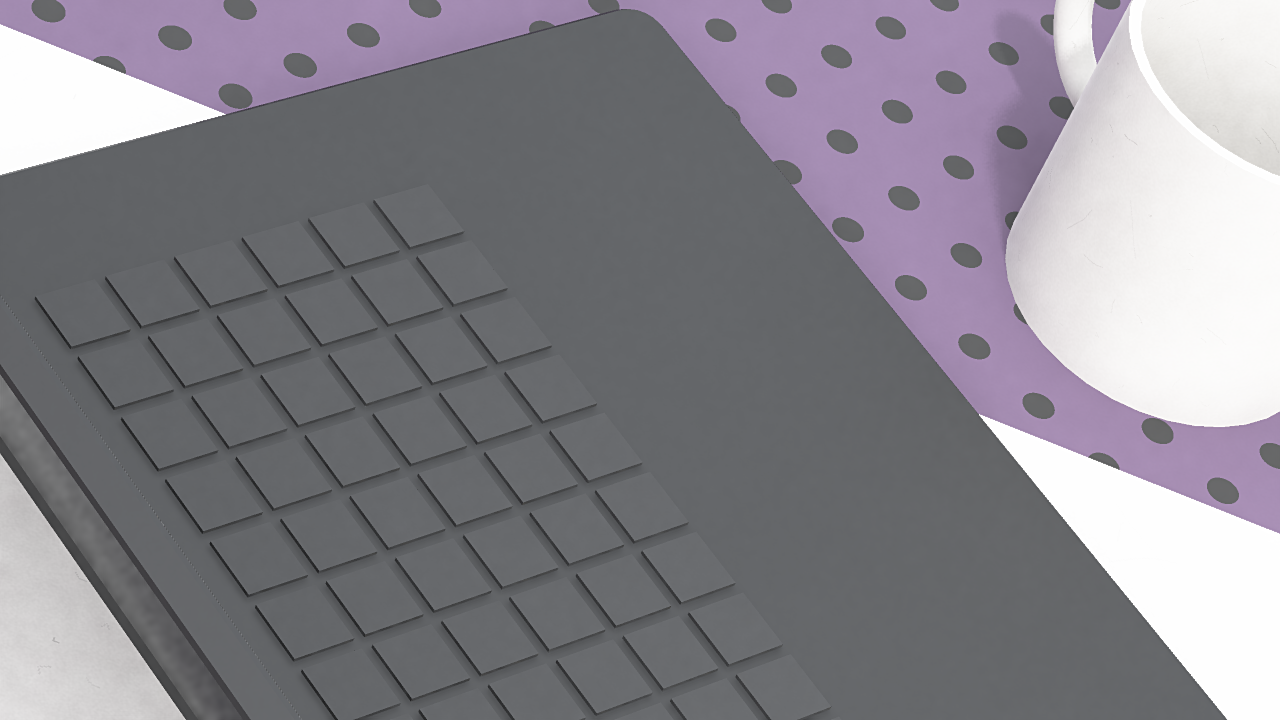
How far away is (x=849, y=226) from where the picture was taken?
1.279m

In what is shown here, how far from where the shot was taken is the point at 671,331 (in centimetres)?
121.6

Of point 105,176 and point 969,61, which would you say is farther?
point 969,61

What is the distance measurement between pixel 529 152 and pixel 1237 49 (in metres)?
0.185

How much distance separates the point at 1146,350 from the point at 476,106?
0.571ft

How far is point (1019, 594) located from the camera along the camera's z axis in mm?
1193

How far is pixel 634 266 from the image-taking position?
122.7cm

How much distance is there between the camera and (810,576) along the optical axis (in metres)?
1.176

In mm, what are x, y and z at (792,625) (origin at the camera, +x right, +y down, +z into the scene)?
(35, 60, 1164)

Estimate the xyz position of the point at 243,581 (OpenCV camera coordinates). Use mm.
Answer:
(-86, 48, 1119)

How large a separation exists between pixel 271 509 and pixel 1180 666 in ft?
0.716

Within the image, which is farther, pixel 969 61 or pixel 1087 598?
pixel 969 61

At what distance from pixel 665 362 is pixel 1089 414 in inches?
4.63

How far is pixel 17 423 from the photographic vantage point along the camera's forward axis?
3.211 feet

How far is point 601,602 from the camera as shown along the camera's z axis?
1149 millimetres

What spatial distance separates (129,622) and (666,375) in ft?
0.522

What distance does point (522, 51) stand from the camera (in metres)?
1.266

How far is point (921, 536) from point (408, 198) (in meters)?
0.146

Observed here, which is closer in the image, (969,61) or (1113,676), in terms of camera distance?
(1113,676)

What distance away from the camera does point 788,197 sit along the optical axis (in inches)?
49.62

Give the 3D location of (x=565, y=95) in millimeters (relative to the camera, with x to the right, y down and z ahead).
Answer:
(-18, -65, 1260)
